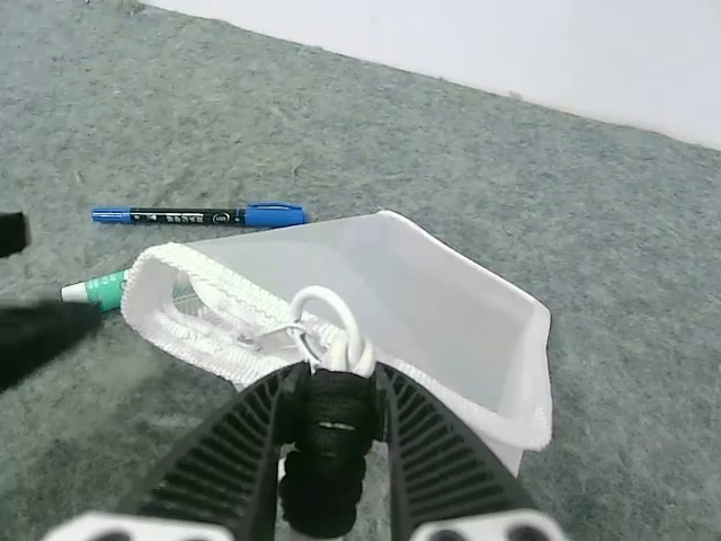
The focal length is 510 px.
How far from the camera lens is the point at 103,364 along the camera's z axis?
0.988 ft

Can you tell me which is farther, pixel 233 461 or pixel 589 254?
pixel 589 254

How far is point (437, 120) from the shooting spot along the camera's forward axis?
48.3cm

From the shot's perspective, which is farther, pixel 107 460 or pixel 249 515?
pixel 107 460

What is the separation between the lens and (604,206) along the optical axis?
0.439 metres

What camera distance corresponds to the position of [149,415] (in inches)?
11.23

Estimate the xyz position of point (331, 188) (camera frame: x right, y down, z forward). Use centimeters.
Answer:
(-3.2, -6.8, 41.6)

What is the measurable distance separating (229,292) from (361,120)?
342mm

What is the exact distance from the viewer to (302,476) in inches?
4.72

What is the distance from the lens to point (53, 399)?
0.944 feet

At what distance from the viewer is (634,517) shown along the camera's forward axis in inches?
11.32

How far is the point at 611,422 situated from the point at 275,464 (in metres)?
0.286

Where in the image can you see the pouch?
[452, 303]

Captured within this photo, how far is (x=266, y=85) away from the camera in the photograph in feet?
1.565

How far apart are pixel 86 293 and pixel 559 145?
1.360ft

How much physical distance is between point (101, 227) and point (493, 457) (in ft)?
1.171

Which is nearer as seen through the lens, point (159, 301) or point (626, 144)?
point (159, 301)

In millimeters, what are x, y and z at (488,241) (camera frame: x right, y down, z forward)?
(95, -24, 408)
